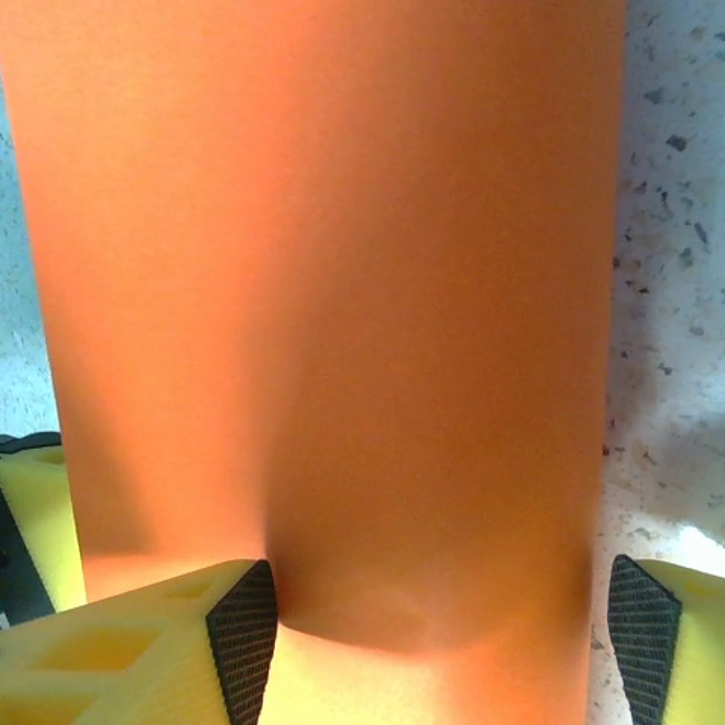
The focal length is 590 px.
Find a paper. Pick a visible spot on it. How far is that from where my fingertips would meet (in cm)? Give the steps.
Where the fingertips would meet: at (443, 588), depth ~ 9.3 cm
Paper: at (328, 302), depth ~ 8.2 cm
Ahead = object depth - fingertip depth = 8.2 - 9.3 = -1.1 cm
Right of the fingertips ~ -1.6 cm
Down from the fingertips ~ -4.4 cm
Straight-line distance = sqrt(ahead**2 + right**2 + down**2) = sqrt((-1.1)**2 + (-1.6)**2 + (-4.4)**2) = 4.8 cm
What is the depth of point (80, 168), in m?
0.089
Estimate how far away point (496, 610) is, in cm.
9.2
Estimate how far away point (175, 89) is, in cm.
8.1
